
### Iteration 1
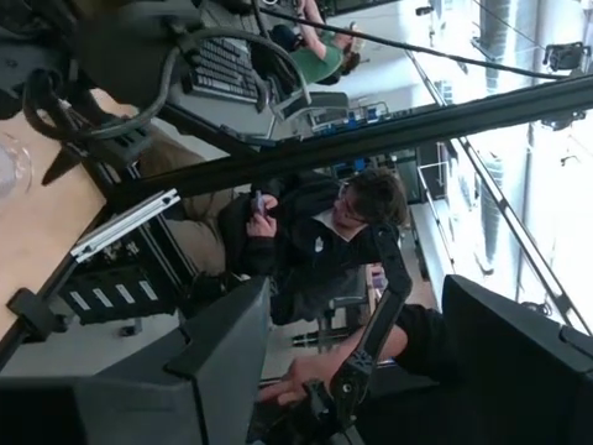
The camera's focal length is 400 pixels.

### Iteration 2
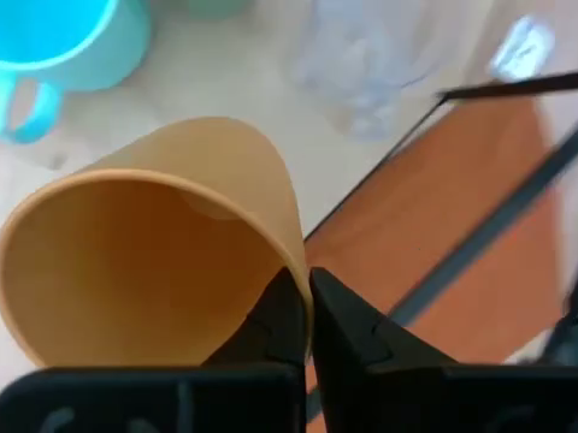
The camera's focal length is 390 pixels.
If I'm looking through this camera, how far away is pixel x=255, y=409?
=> approx. 0.04 m
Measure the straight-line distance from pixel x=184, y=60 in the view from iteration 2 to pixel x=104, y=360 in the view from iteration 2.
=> approx. 0.21 m
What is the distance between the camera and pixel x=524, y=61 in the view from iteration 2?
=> approx. 0.34 m
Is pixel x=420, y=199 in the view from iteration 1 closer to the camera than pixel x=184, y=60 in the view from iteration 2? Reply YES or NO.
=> NO
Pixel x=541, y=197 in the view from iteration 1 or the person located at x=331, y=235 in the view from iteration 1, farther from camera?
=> pixel x=541, y=197 in the view from iteration 1
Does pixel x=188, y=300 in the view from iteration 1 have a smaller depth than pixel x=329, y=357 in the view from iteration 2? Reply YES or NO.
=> NO
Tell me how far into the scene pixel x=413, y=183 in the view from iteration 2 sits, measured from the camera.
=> approx. 0.34 m
